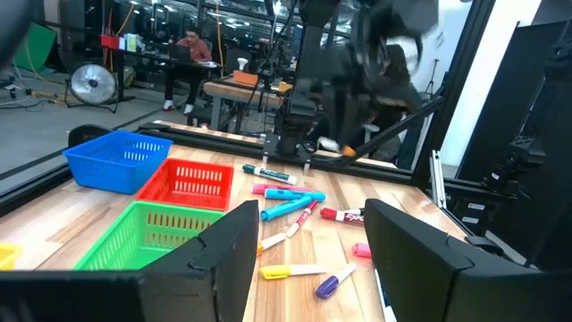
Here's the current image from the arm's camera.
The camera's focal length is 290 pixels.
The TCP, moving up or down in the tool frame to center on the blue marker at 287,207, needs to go 18 centimetres down.
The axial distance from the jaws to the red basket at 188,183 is 36 centimetres.
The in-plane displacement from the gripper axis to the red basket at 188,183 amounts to 18 centimetres left and 15 centimetres down.
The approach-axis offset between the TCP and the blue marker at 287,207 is 34 centimetres.
